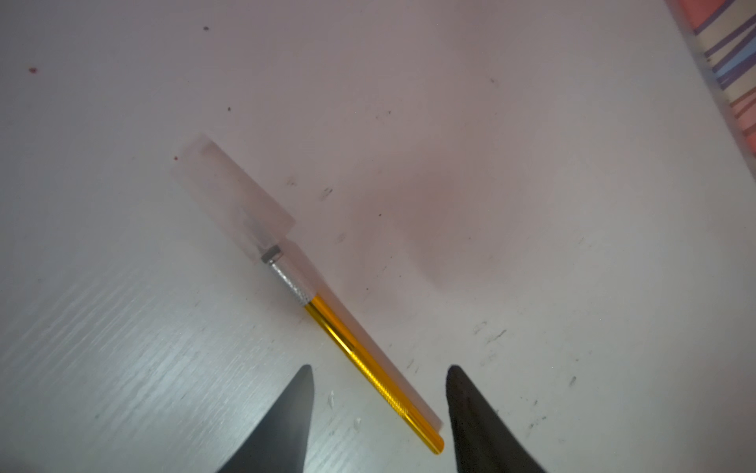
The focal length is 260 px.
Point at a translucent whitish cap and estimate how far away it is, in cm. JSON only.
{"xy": [256, 222], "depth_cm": 10.2}
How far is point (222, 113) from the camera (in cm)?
9.6
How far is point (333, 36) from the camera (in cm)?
10.1
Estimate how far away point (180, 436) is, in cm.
10.4
